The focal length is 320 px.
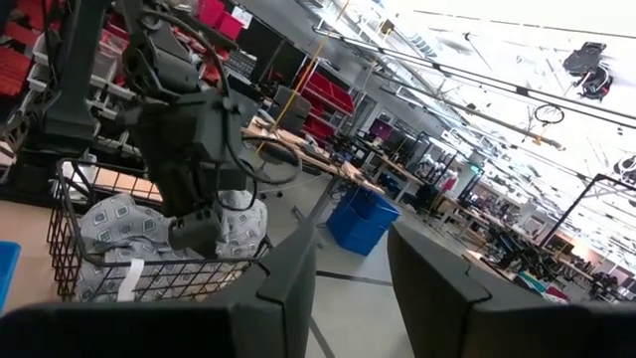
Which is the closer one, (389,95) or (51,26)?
(51,26)

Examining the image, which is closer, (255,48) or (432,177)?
(255,48)

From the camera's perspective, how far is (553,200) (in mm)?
4647

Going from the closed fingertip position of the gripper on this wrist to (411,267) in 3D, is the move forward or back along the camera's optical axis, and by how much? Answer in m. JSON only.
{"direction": "back", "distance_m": 0.025}

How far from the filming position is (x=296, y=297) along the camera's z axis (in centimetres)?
7.0

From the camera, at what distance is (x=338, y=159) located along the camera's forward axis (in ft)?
9.287

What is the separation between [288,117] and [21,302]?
8.544 feet

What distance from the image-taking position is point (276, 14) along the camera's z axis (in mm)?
4602

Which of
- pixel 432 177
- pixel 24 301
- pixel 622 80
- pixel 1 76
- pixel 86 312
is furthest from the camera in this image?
pixel 432 177

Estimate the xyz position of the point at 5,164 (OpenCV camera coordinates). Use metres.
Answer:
(-0.500, -0.027, 0.509)

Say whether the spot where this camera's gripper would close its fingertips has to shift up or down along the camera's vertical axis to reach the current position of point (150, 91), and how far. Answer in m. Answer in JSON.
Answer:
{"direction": "up", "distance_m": 0.115}

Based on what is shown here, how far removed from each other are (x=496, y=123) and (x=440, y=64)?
1.263 metres

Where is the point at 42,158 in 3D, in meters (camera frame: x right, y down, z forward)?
(-0.423, -0.035, 0.487)

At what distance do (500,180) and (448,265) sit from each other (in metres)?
5.625

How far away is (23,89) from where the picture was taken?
1.796 metres

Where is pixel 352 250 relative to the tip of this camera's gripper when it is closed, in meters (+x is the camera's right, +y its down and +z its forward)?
(0.306, 0.641, 2.986)

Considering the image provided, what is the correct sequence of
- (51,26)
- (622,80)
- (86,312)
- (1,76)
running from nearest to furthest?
1. (86,312)
2. (51,26)
3. (1,76)
4. (622,80)

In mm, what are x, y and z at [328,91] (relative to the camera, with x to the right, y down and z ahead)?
(111, -1090, 3929)

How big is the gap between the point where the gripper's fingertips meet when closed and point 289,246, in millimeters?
30

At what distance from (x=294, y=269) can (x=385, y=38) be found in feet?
17.865

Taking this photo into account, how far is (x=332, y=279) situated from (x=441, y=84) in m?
3.975

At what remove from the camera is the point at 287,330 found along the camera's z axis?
0.204ft

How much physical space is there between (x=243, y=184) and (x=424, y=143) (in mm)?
5076

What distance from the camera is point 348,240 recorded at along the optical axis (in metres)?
3.021

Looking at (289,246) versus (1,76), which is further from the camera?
(1,76)

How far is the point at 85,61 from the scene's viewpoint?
46.7 cm

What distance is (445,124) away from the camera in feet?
17.565
